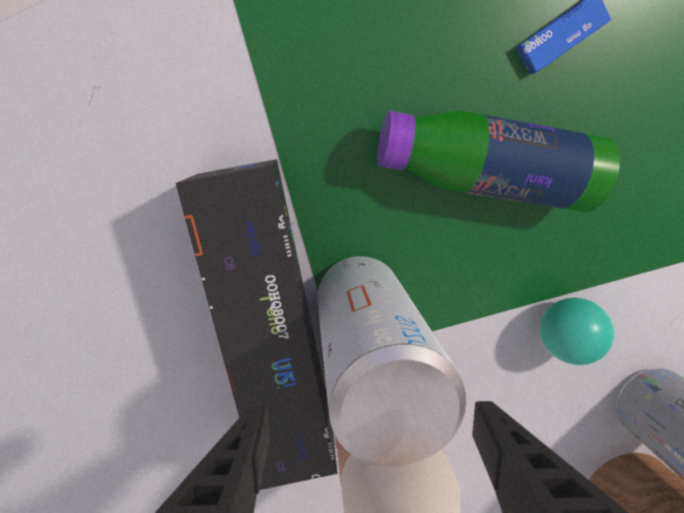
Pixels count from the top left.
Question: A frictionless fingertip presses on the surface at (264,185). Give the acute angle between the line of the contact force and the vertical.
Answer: ~0°.

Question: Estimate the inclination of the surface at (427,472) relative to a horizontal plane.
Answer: ~68°.

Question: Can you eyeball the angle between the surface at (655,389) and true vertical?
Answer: ~0°.

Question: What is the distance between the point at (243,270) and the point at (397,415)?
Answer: ~10.9 cm.

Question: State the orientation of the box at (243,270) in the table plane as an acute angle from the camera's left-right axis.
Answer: ~80°.

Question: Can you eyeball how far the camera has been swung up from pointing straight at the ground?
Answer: ~16°.

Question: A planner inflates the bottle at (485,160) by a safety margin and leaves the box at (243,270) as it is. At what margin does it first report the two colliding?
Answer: ~5.6 cm.

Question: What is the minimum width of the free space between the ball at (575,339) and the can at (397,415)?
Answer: ~9.2 cm.

